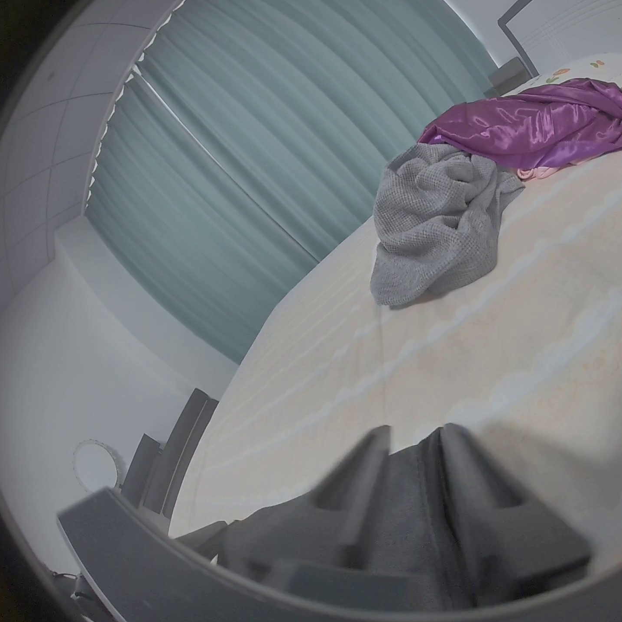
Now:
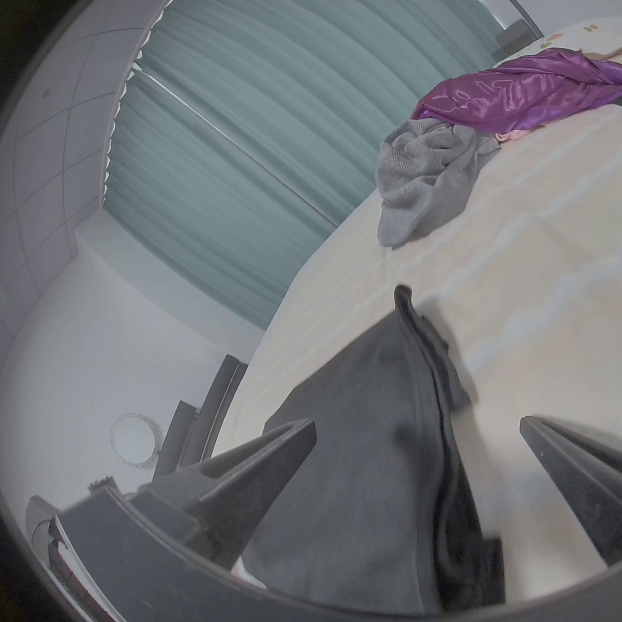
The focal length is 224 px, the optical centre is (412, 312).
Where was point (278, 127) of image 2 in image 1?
[267, 154]
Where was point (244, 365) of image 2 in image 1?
[214, 401]
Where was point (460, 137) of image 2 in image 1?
[479, 169]
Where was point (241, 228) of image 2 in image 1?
[220, 256]
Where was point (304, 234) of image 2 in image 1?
[285, 267]
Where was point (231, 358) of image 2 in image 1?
[199, 392]
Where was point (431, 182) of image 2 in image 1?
[453, 225]
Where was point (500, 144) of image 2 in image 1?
[523, 183]
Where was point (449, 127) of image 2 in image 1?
[468, 157]
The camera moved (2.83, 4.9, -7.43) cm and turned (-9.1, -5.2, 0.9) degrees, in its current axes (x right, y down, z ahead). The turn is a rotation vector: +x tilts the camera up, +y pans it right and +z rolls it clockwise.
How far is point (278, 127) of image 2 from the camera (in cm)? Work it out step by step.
Same point in image 1: (267, 154)
Lens distortion: too large to triangulate
Depth by eye ≈ 102.9 cm
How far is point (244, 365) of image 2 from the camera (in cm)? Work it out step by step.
Same point in image 1: (214, 401)
Lens distortion: too large to triangulate
Depth by eye ≈ 199.3 cm
